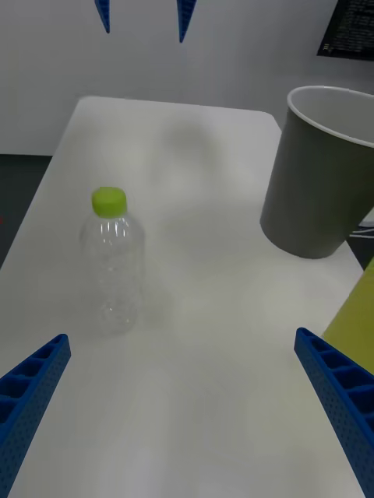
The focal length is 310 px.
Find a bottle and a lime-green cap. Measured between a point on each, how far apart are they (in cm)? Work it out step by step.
Bottle: pixel (114, 247), depth: about 29.6 cm
Lime-green cap: pixel (103, 201), depth: about 27.3 cm
Gap across the image: about 4.2 cm
Depth gap = 29.6 - 27.3 = 2.3 cm
Total distance = sqrt(gap across the image^2 + depth gap^2) = sqrt(4.2^2 + 2.3^2) = 4.8 cm
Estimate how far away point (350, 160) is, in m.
0.388
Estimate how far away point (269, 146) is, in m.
0.832
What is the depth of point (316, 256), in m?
0.541
